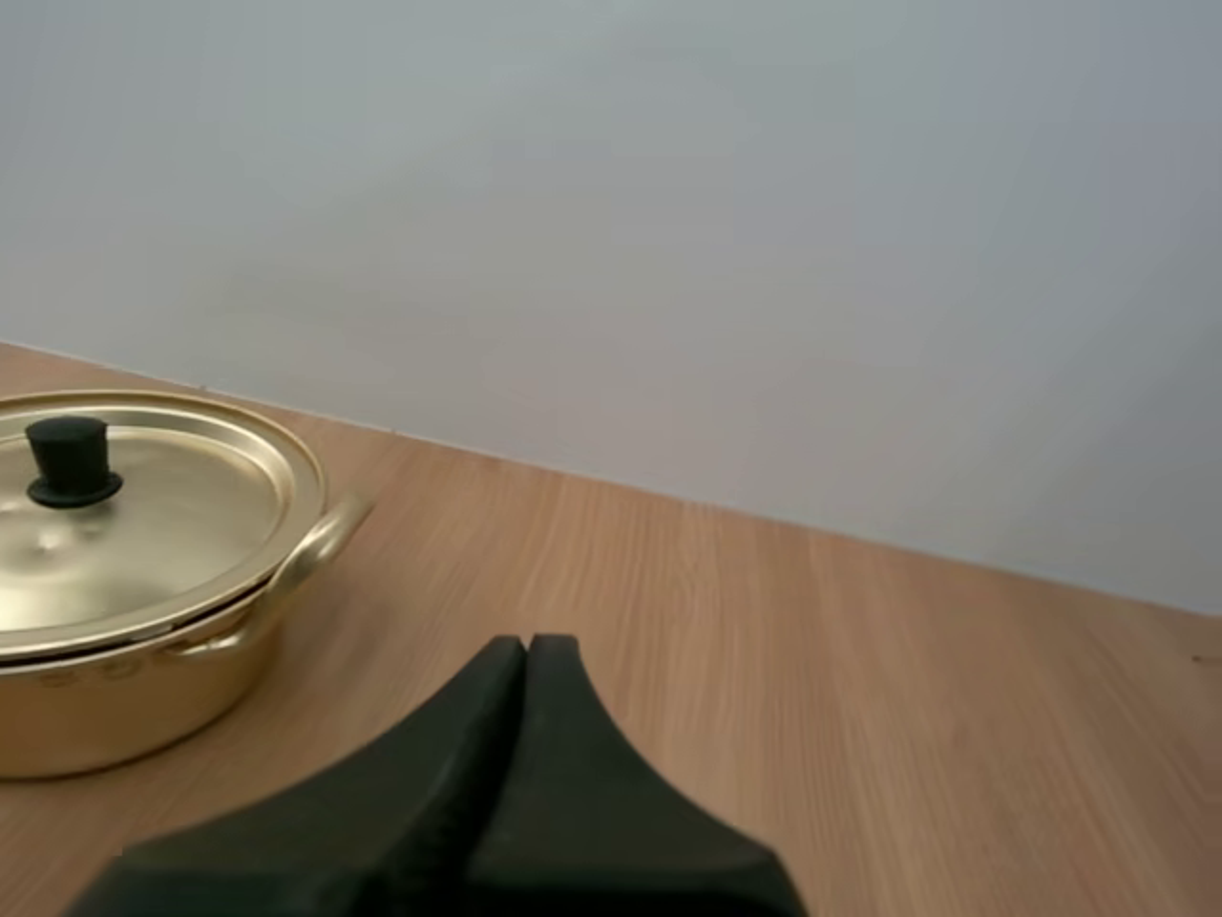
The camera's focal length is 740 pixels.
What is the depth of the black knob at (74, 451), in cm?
26.3
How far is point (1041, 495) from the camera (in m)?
0.470
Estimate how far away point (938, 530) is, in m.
0.489
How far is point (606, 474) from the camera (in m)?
0.501
